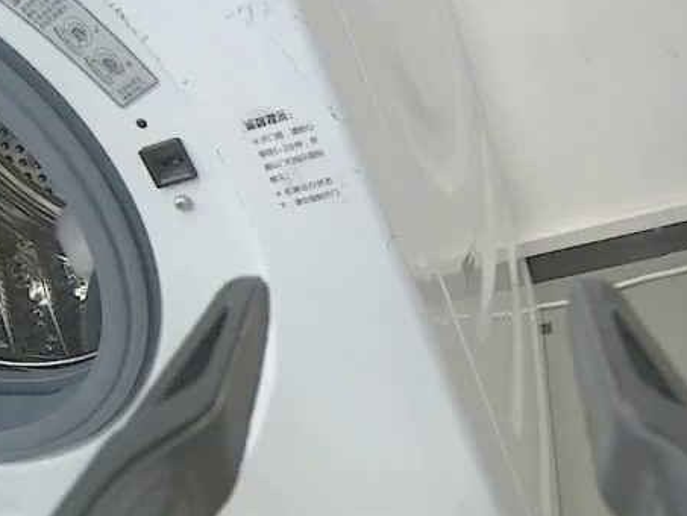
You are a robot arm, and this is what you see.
In the depth comparison of the spot at pixel (510, 158) and the spot at pixel (184, 235), the closer one is the spot at pixel (184, 235).
The spot at pixel (648, 184) lies at roughly eighty-six centimetres from the camera.
Measured from the camera, the spot at pixel (637, 228) sits behind the spot at pixel (298, 76) by fifty-seven centimetres.
Going straight from the spot at pixel (648, 184) to the spot at pixel (637, 228) covers six centimetres.
Straight-line distance, the spot at pixel (360, 87) to the spot at pixel (298, 76): five centimetres.
The straight-line distance between the spot at pixel (510, 158) and the spot at pixel (217, 173) is fifty-eight centimetres.
Along the camera's viewing axis, the spot at pixel (217, 173) is thirty-six centimetres out.
The image puts the spot at pixel (360, 87) at a depth of thirty-five centimetres.
